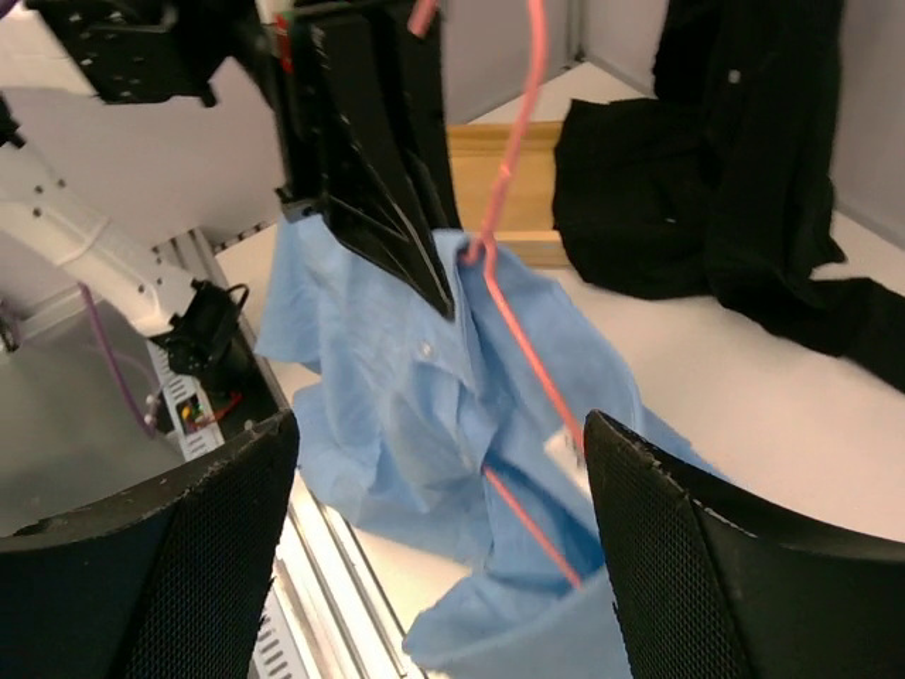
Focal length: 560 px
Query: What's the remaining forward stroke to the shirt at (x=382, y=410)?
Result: The shirt at (x=382, y=410) lies ahead of the gripper tips, along the gripper axis, by 11 cm.
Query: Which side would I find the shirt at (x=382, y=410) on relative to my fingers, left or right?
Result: To grasp the shirt at (x=382, y=410), the jaws have to slide left.
